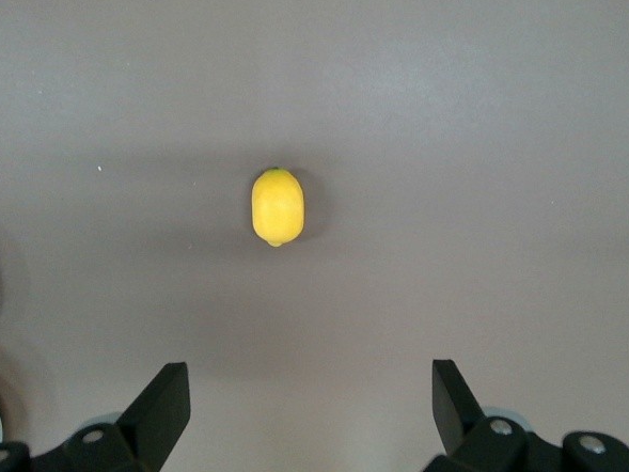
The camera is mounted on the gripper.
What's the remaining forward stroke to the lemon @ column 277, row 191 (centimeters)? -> That'd be 30.0 centimeters.
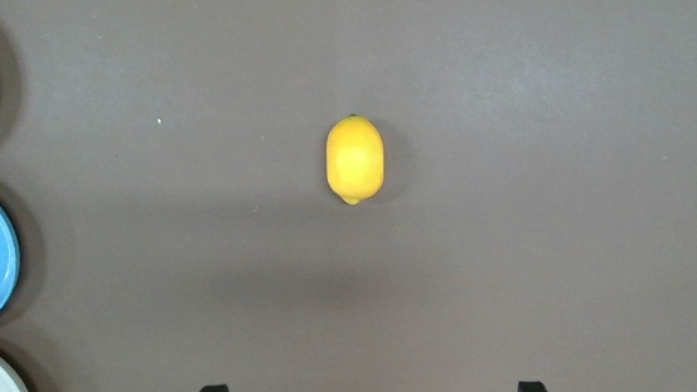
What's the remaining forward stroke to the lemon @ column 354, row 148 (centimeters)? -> That'd be 33.2 centimeters.
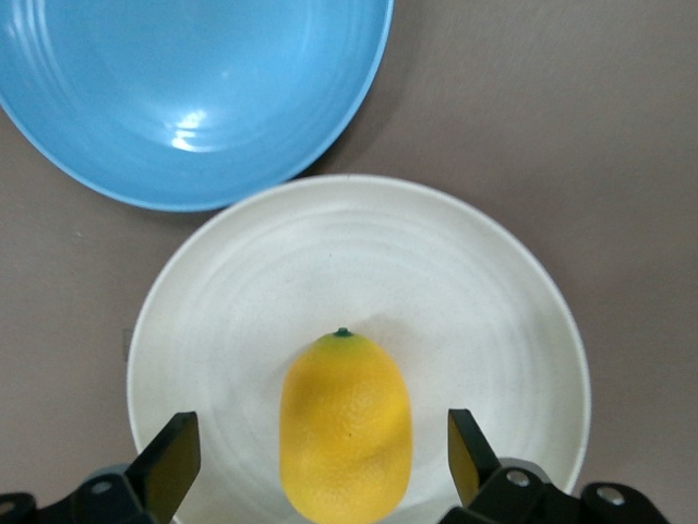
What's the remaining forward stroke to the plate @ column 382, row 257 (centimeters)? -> That'd be 4.6 centimeters.
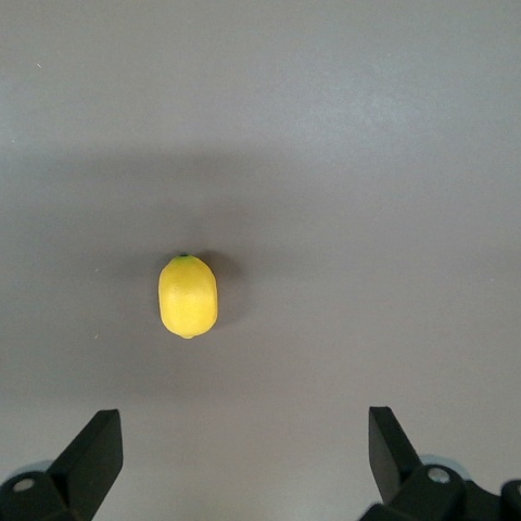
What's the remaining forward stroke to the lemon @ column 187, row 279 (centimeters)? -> That'd be 25.8 centimeters.
